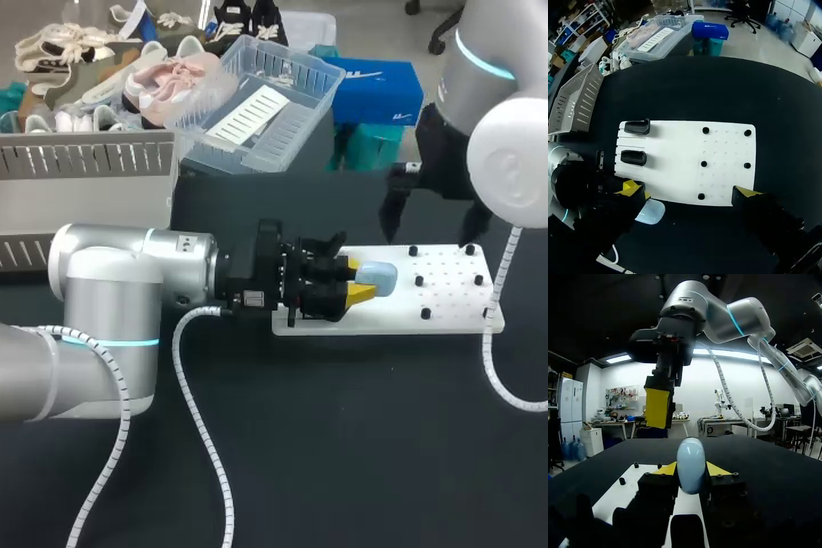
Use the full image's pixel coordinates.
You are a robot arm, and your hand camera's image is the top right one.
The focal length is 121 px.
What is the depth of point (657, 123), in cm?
23.8
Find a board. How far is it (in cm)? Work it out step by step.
Position in the image: (723, 148)
Edges: (682, 203), (686, 120)
Size in pixels = √((686 − 682)² + (203 − 120)²) = 83 px
Actual size ≈ 16.0 cm
Distance = focal length × actual size ÷ size in pixels = 121 × 16.0 ÷ 83 = 23.3 cm
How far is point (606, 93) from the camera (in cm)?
29.2
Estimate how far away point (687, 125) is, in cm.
22.9
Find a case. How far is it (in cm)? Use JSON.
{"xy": [651, 213], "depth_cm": 12.3}
